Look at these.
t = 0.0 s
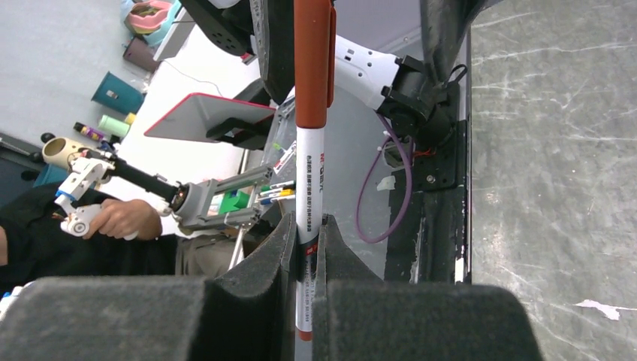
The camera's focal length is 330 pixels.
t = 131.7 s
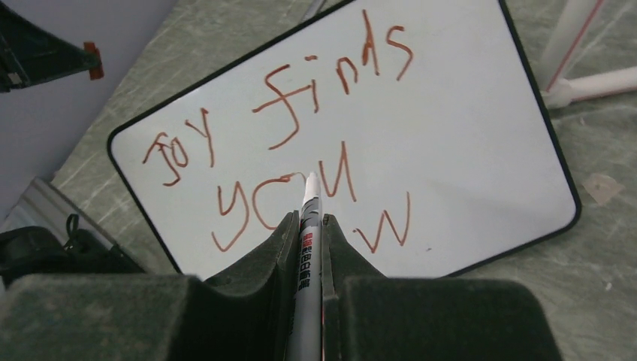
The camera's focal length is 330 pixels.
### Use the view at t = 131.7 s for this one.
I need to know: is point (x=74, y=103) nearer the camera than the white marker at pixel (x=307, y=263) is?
Nope

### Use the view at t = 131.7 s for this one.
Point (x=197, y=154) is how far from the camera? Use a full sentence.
From where the picture was taken, point (x=197, y=154) is about 0.34 m away.

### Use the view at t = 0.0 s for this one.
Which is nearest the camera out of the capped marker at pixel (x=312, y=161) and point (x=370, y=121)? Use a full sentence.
For the capped marker at pixel (x=312, y=161) versus point (x=370, y=121), closer to the camera is the capped marker at pixel (x=312, y=161).

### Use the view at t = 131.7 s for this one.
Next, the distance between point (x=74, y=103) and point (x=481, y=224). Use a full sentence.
A string stretched from point (x=74, y=103) to point (x=481, y=224) would measure 0.76 m.

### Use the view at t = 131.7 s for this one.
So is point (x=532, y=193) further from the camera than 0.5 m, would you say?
Nope

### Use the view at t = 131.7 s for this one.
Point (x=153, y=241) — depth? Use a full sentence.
Judging by eye, point (x=153, y=241) is 0.51 m from the camera.

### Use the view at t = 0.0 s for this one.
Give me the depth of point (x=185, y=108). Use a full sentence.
The camera sees point (x=185, y=108) at a depth of 0.98 m.

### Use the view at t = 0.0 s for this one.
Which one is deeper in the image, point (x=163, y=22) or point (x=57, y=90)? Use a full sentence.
Comparing how far point (x=57, y=90) and point (x=163, y=22) are from the camera, the farther is point (x=163, y=22).

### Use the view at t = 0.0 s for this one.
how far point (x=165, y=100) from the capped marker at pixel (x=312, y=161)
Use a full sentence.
From point (x=165, y=100) to the capped marker at pixel (x=312, y=161) it is 2.67 m.

